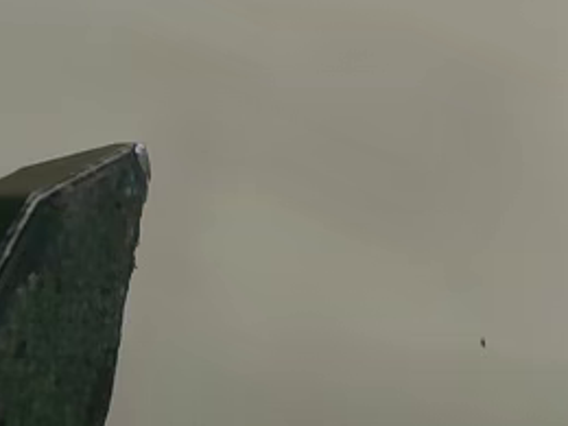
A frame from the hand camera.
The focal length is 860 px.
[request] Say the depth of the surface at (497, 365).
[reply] 11.6 cm
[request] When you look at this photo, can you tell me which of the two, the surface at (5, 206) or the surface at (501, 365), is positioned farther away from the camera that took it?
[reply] The surface at (501, 365)
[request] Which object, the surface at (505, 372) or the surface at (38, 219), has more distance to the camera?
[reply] The surface at (505, 372)
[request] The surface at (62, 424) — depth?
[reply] 7.7 cm
